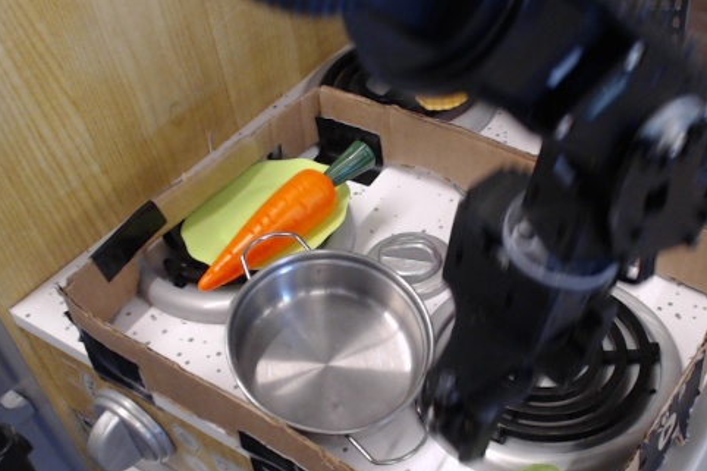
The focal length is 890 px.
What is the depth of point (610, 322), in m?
0.35
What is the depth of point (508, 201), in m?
0.29
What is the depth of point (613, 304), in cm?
34.8
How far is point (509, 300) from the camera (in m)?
0.30
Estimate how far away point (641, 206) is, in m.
0.24
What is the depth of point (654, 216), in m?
0.25
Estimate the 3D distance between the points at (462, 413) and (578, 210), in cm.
9.2
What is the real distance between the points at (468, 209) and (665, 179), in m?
0.07
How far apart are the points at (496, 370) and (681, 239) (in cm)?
7.7
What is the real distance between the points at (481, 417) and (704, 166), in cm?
11.3
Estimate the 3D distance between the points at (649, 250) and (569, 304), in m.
0.04
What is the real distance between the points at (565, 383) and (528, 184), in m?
0.11
